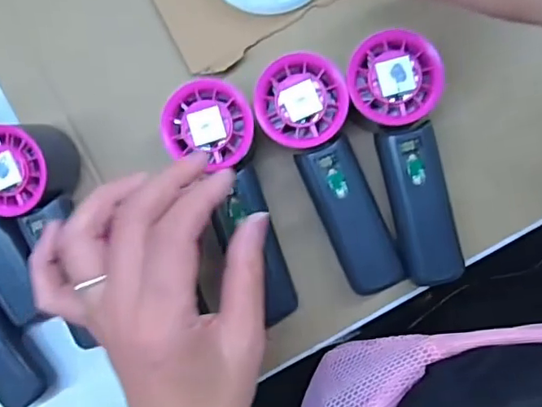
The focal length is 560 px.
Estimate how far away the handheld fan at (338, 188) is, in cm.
36.2
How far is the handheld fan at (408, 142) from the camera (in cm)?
35.7
